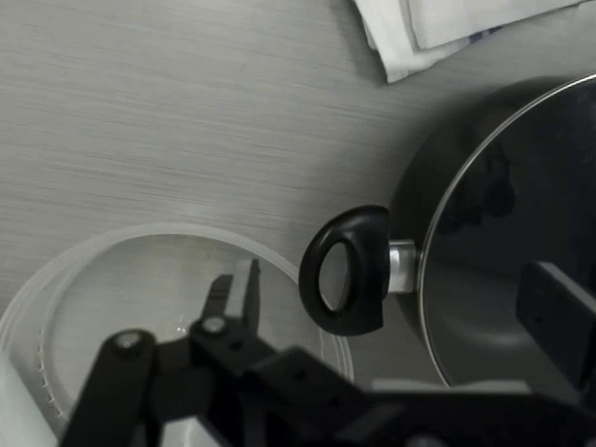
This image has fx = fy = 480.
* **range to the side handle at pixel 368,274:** 271 millimeters
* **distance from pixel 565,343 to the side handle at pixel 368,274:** 142 millimeters
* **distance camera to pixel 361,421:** 79 millimeters
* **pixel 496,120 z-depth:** 276 millimeters
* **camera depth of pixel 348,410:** 82 millimeters
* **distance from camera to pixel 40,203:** 363 millimeters
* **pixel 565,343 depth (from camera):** 134 millimeters
